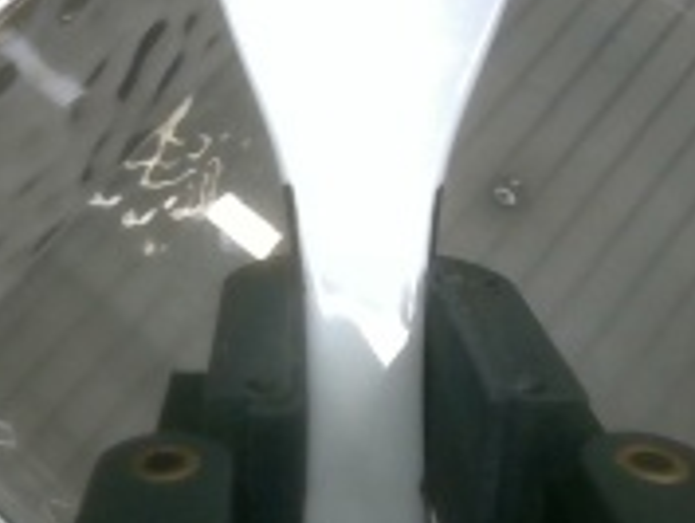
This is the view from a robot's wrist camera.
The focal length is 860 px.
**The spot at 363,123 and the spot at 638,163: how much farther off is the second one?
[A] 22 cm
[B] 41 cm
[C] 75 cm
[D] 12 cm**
D

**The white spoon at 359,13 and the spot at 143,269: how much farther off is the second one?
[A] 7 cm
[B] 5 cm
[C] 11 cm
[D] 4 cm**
C

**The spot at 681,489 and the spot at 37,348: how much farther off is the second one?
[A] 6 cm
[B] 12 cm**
B

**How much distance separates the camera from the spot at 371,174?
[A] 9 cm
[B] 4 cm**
A

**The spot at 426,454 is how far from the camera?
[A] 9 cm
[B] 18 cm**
A

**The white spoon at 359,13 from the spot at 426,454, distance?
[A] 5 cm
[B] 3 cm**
A

